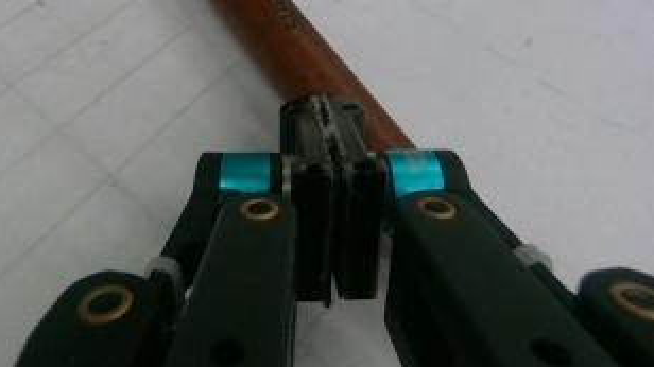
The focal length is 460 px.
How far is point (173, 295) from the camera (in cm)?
6.2
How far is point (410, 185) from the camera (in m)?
0.077
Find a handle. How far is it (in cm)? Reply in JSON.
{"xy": [264, 1], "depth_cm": 11.1}
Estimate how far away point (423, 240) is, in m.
0.061
